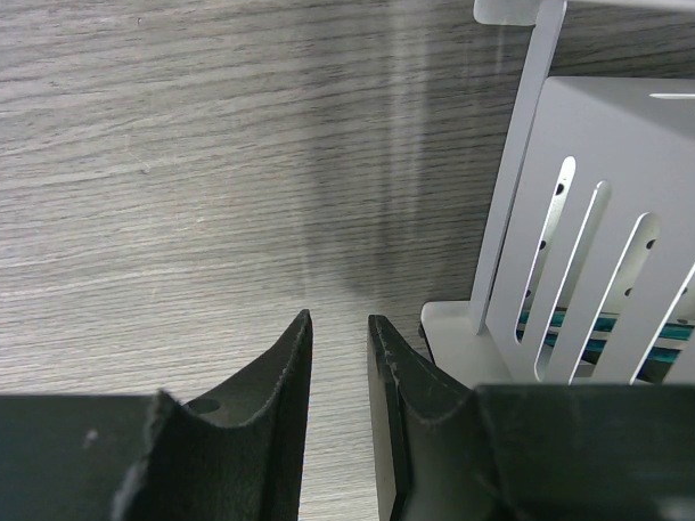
Relative to the spot at (385, 388), the spot at (450, 295) is further back by 0.079 metres.
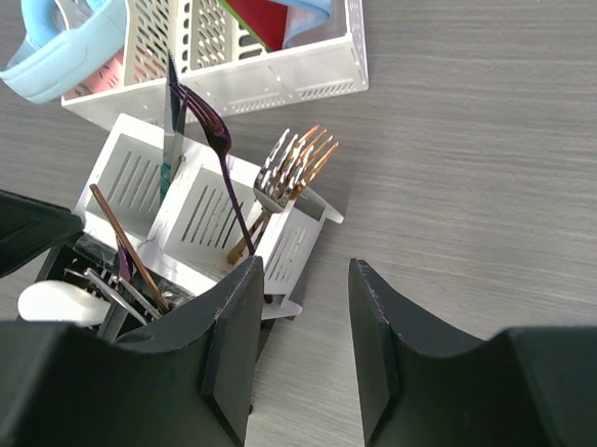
Relative to the spot at (443, 155), the spot at (163, 32) is further back by 0.108 metres.
